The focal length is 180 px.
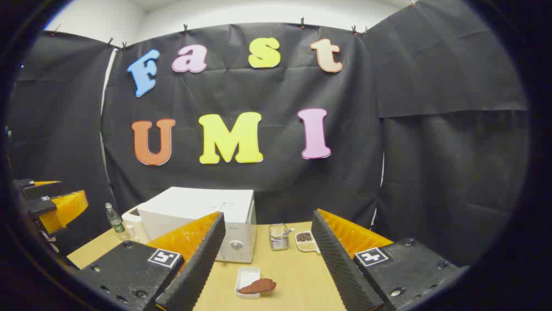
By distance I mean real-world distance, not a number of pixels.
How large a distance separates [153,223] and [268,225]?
590 millimetres

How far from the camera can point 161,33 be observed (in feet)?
2.448

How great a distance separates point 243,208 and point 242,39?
1.060 meters

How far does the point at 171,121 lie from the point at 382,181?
1373 mm

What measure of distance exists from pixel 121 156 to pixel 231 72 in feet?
3.177

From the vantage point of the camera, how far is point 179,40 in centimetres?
79.4

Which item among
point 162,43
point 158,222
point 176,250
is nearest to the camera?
point 176,250

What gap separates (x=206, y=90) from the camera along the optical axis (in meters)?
0.891

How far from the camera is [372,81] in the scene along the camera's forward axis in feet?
2.984

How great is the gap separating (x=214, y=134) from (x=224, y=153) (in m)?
0.133

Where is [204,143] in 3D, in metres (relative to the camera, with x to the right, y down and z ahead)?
(-0.407, -0.077, 0.945)

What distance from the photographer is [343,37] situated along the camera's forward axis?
887mm

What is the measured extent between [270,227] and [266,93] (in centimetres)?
79.4

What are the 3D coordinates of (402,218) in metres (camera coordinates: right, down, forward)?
(0.750, 0.431, 0.767)

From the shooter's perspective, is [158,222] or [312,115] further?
[312,115]

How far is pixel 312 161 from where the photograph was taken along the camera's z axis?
3.197 feet

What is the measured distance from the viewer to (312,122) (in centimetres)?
94.5

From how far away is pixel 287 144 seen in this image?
0.962 meters

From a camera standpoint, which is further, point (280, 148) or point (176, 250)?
point (280, 148)

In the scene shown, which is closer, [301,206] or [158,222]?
[158,222]

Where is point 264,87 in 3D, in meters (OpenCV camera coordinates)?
(-0.061, -0.434, 0.928)

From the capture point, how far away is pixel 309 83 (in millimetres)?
925

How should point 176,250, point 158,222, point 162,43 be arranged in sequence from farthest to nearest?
1. point 162,43
2. point 158,222
3. point 176,250
